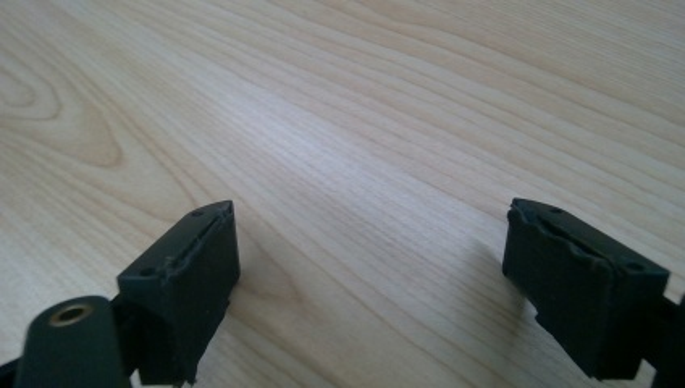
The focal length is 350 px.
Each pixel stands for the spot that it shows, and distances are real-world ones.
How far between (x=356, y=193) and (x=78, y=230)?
0.088 metres

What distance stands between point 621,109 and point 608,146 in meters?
0.021

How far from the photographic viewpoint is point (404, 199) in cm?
11.5

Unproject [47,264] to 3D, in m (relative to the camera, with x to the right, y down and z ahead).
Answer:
(-0.088, 0.021, 0.104)

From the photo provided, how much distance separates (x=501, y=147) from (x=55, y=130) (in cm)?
16.3

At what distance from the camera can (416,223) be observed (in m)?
0.111

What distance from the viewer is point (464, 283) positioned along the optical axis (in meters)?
0.102

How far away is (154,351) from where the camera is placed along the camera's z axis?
0.060 metres

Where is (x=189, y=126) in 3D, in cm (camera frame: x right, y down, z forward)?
(-5.6, -2.5, 12.9)

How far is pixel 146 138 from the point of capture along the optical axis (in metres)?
0.127

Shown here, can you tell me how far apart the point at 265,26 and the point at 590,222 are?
149mm

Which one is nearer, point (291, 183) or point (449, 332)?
point (449, 332)

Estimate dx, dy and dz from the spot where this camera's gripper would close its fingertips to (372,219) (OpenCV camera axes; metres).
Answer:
(0.001, 0.001, -0.001)

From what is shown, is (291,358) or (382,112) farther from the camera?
(382,112)

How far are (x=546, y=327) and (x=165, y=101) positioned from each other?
14.3cm

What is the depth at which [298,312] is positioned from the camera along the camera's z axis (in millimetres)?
98

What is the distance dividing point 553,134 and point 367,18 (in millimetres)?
94

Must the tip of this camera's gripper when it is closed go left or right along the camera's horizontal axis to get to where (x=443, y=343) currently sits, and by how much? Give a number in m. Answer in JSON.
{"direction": "right", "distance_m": 0.018}

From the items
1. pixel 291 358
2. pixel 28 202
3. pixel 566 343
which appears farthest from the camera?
pixel 28 202

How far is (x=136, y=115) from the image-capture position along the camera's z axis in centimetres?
13.2

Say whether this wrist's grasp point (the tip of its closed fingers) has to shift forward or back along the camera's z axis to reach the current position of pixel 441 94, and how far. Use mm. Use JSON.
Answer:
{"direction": "forward", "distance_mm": 25}

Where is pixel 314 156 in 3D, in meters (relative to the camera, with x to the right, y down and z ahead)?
(-0.010, -0.013, 0.123)

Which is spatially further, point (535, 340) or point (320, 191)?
point (320, 191)

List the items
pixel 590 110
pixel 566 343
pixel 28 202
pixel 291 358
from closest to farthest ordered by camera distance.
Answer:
pixel 566 343
pixel 291 358
pixel 28 202
pixel 590 110

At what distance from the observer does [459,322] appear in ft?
0.317

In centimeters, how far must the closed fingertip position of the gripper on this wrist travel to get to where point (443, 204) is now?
2.4

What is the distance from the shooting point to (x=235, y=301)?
0.325 ft
